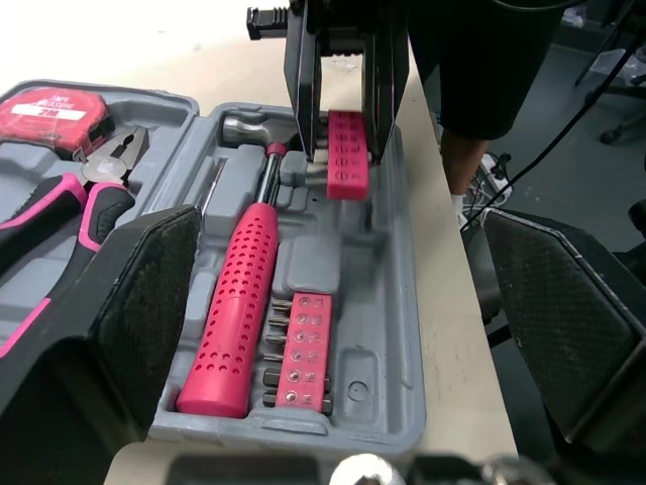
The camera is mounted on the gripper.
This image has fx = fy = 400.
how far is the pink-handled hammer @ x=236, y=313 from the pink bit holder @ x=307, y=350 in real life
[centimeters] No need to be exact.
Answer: roughly 3 centimeters
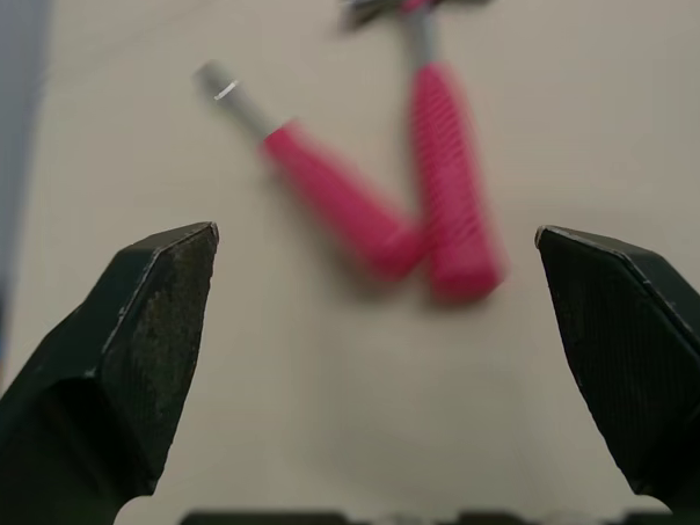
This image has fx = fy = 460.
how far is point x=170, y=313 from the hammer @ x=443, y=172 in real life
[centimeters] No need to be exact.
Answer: roughly 13 centimeters
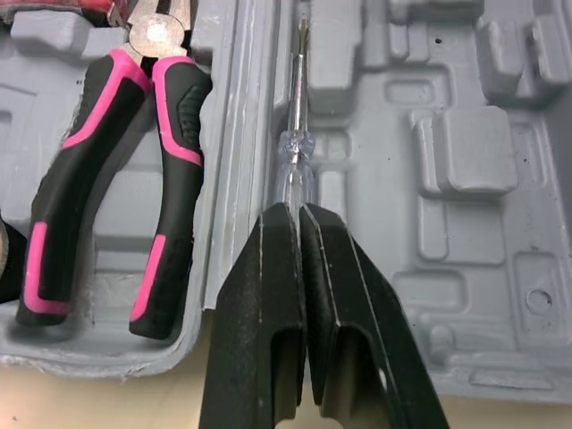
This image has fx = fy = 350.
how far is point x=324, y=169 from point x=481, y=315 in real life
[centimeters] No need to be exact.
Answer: roughly 7 centimeters
